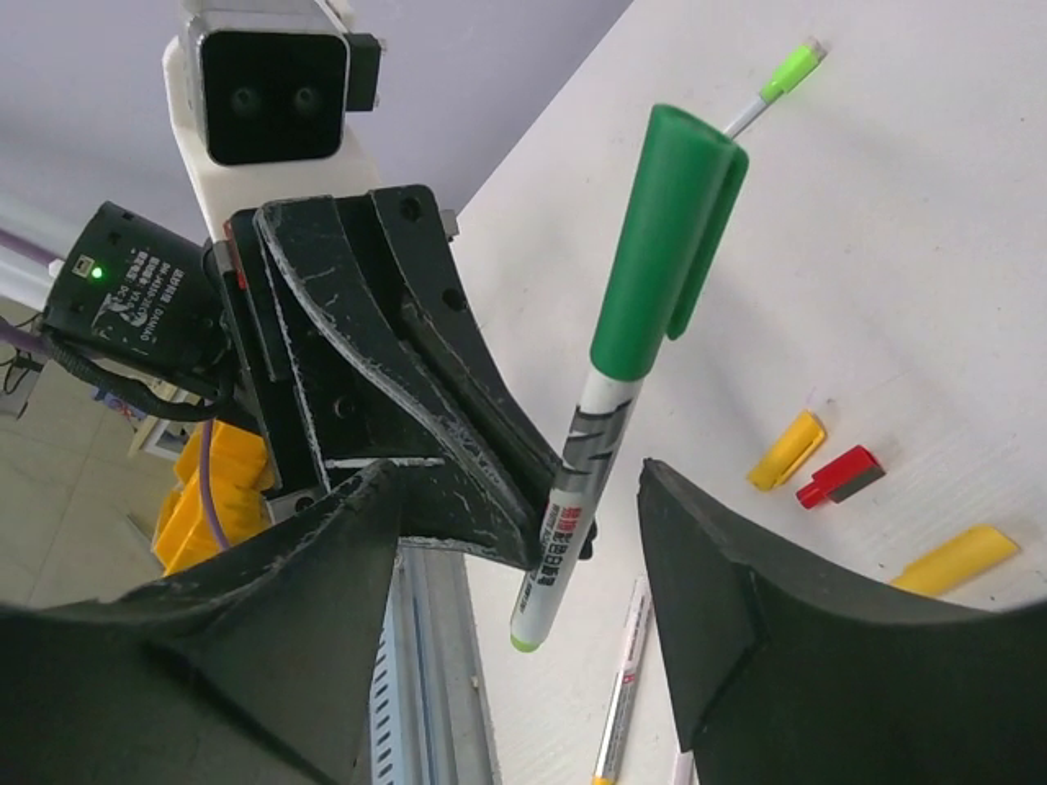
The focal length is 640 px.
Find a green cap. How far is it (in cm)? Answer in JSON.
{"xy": [692, 167], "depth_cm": 8.8}
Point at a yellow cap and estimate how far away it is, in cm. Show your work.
Position in the image: (805, 434)
Edge pixels: (758, 488), (817, 420)
Span in pixels = √((817 − 758)² + (488 − 420)²) = 90 px
Physical span ≈ 4.0 cm
Depth = focal length × physical span / span in pixels = 640 × 4.0 / 90 = 28.4 cm
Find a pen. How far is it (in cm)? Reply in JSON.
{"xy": [609, 761], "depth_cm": 29.5}
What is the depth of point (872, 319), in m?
0.288
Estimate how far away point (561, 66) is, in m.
0.698
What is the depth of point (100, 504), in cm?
252.5
